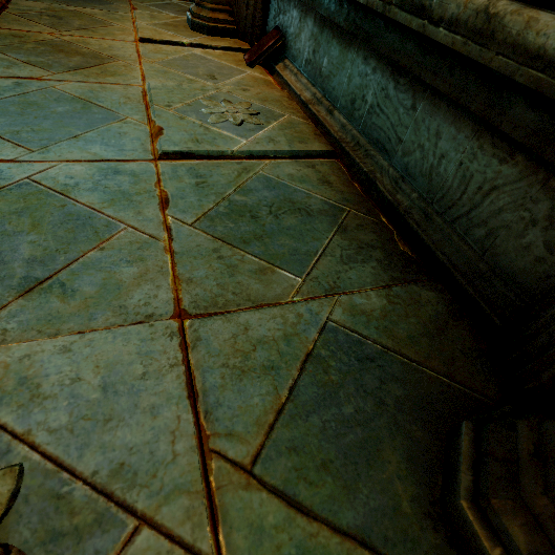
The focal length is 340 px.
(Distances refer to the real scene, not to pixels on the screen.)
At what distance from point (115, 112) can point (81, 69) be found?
0.64 m

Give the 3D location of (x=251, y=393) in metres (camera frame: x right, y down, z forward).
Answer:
(-0.07, 0.30, 0.89)

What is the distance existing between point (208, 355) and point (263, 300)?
0.92 ft

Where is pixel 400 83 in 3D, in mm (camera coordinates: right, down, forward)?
(588, -932, 1557)

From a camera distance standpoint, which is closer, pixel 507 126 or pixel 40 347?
pixel 40 347

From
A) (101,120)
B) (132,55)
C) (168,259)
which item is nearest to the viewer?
(168,259)

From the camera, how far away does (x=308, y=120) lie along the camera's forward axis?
2081 millimetres

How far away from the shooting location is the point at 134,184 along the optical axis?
1.41 metres

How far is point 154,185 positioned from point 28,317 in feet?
2.39

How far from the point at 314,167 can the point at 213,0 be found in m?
2.27

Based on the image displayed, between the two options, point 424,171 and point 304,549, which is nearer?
point 304,549

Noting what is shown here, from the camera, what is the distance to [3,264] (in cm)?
103

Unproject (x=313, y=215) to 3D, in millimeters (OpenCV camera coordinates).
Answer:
(160, -282, 1497)

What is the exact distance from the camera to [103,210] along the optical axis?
127 cm

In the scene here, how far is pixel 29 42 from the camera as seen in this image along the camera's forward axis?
7.26 ft

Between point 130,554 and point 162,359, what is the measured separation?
0.39 m

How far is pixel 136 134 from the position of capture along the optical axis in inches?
65.9

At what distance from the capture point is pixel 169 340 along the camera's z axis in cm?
94

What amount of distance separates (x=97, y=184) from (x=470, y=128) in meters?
1.51

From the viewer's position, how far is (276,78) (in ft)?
8.69

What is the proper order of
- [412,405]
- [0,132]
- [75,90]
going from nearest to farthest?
[412,405]
[0,132]
[75,90]

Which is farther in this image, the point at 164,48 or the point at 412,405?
the point at 164,48

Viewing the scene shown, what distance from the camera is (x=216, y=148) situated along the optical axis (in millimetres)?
1648
